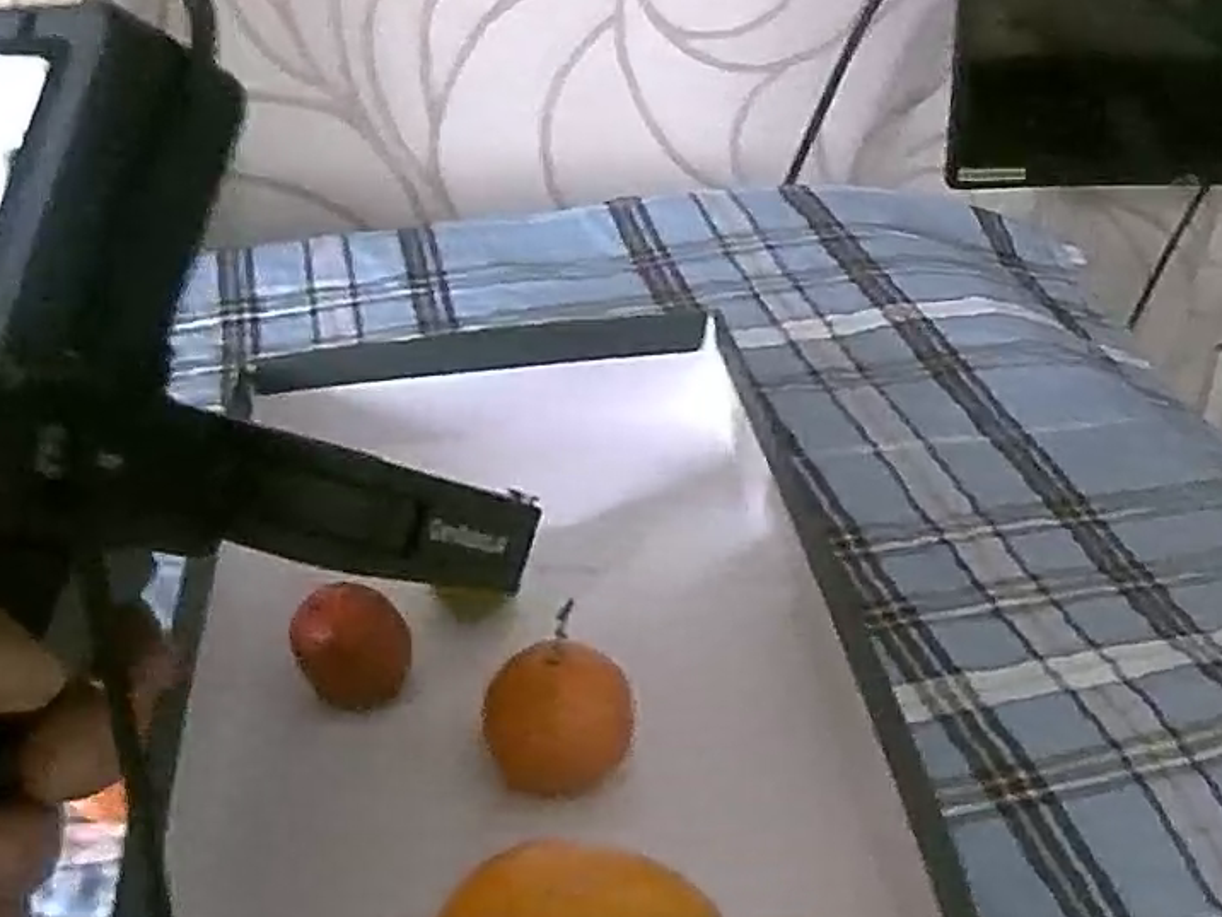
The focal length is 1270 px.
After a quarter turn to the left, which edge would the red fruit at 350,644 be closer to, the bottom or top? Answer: bottom
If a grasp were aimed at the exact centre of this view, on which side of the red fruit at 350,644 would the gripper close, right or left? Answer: right
